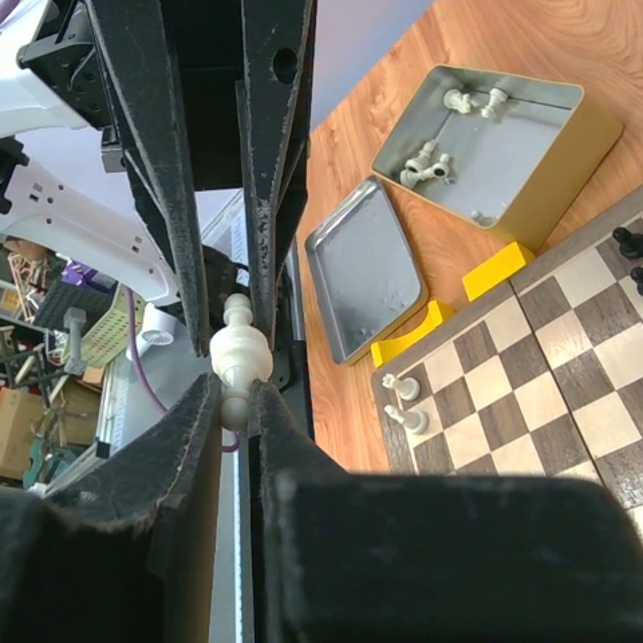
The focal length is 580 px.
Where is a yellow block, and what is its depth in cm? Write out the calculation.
Location: (508, 261)
Opposite edges: (467, 290), (525, 249)
Size in pixels = sqrt((525 - 467)^2 + (290 - 249)^2) = 71 px
Actual size ≈ 5.1 cm
Distance = focal length * actual size / size in pixels = 580 * 5.1 / 71 = 41.7 cm
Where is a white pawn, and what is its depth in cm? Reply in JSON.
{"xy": [405, 387], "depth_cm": 44.8}
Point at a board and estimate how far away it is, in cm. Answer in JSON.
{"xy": [567, 394], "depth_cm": 34.8}
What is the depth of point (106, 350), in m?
1.147
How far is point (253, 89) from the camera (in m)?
0.162
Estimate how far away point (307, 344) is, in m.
0.636
